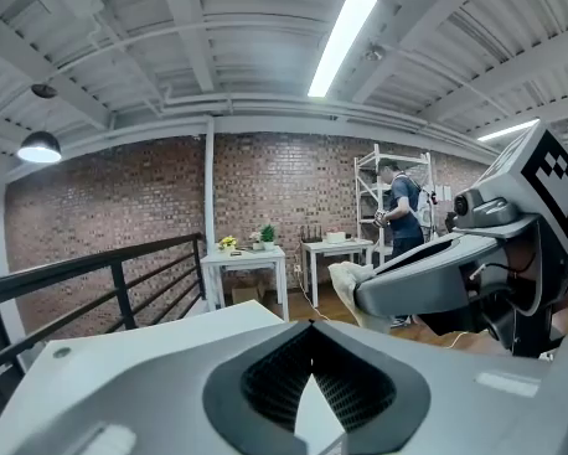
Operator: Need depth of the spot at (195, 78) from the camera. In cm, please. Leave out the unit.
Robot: 195
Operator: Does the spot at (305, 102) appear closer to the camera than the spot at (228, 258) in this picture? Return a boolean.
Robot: False
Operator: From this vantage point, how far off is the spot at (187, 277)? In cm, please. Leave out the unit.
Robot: 249
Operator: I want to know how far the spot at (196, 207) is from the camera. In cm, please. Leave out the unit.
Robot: 249
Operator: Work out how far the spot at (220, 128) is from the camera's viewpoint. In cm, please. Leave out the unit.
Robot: 244
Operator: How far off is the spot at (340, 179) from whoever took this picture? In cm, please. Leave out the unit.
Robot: 269
